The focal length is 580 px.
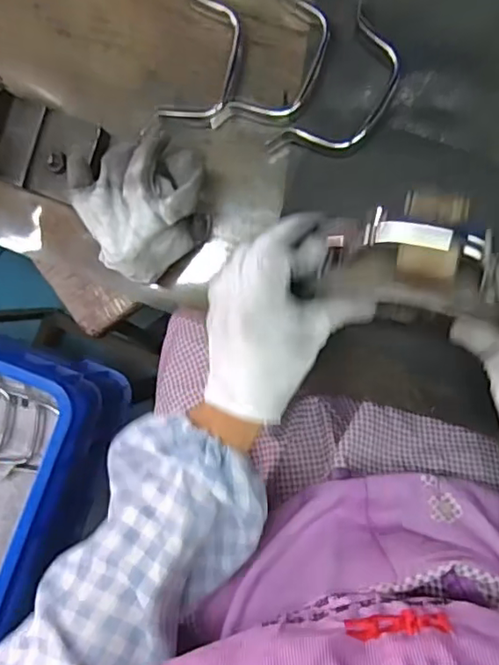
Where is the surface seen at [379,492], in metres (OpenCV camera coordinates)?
(0.094, 0.115, 0.408)

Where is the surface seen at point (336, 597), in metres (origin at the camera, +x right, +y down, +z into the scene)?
(0.052, 0.160, 0.341)

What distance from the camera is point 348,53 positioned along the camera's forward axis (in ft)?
1.457

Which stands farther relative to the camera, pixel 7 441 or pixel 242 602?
pixel 7 441

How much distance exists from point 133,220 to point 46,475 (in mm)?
319

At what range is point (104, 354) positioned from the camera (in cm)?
129.1

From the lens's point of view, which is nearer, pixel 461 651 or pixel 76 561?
pixel 461 651

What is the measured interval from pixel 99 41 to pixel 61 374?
1.210ft

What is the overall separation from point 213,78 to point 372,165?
14.1 cm

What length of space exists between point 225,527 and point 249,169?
265 millimetres

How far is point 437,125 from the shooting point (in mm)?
431

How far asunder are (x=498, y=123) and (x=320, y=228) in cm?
15.9

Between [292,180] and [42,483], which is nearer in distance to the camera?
[292,180]

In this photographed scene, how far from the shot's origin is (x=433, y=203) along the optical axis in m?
0.331

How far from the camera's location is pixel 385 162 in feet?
1.413

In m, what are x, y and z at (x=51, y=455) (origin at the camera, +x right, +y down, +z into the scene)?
(-0.200, 0.125, 0.593)

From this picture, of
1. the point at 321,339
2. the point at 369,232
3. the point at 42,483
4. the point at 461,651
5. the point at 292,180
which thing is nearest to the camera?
the point at 461,651

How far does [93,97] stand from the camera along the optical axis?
470 millimetres

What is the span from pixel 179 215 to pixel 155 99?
121mm

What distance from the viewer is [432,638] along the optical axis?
0.266 meters

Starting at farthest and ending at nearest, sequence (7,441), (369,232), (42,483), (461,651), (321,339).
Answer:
(7,441)
(42,483)
(321,339)
(369,232)
(461,651)

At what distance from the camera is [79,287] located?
877 millimetres

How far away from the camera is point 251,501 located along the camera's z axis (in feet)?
1.200
